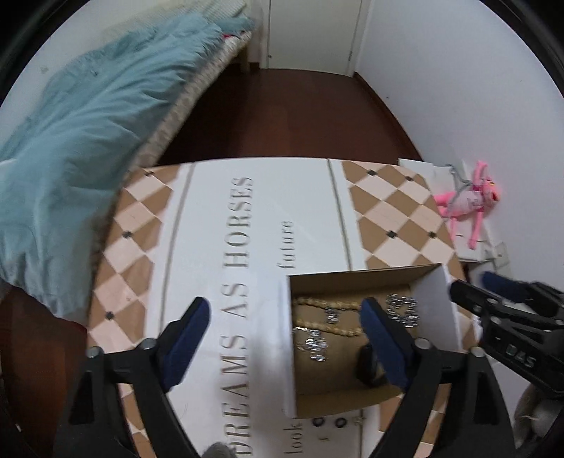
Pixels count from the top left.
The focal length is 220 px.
1. Distance between the point at (106, 199) and the point at (155, 158) please
Use centimeters. Reply in plain English.
About 18.6 centimetres apart.
2. I'd like to know which is nearer the camera: the point at (149, 322) or the point at (155, 158). Reply in plain English.
The point at (149, 322) sits closer.
3. distance from camera to the point at (383, 96) in centimeters? Reply in plain English.
125.7 centimetres from the camera.
4. How far into the scene is the point at (323, 313), counting from the camera in centimeters? Reply in plain English.
22.7 centimetres.
5. depth of the point at (106, 199)
Use centimeters. Reply in plain English.
Looks like 25.1 centimetres.
6. Is it more than 40 centimetres from the camera to the point at (148, 325)?
nope
7. Depth to the point at (430, 365), please. Use centimeters. Reply in plain English.
Looks like 5.5 centimetres.
8. what is distance between the point at (149, 322) and the point at (430, 365)
Use centimeters. Reply in plain English.
I get 26.6 centimetres.
